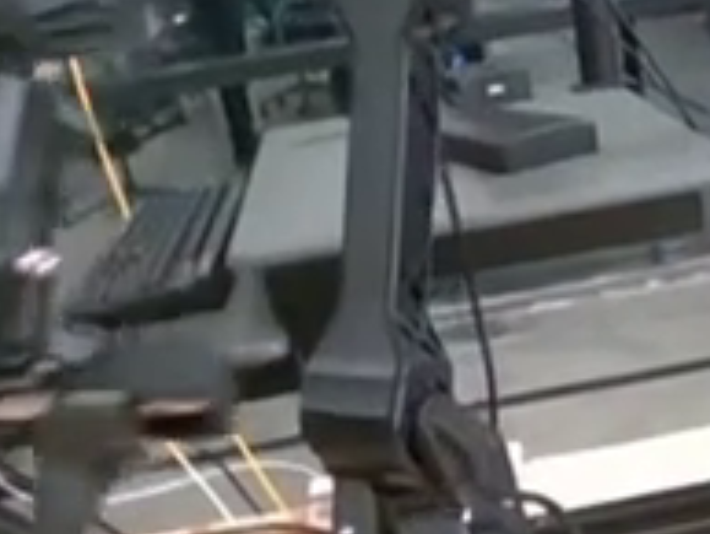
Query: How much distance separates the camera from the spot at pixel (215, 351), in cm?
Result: Roughly 43.8cm
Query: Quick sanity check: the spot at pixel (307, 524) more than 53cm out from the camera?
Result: Yes
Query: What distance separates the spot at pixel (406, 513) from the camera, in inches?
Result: Roughly 27.5in
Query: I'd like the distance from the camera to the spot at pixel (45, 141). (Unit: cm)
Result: Roughly 43.0cm
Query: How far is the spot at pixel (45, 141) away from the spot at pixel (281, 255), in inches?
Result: Roughly 23.0in
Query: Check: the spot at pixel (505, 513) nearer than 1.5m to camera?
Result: Yes
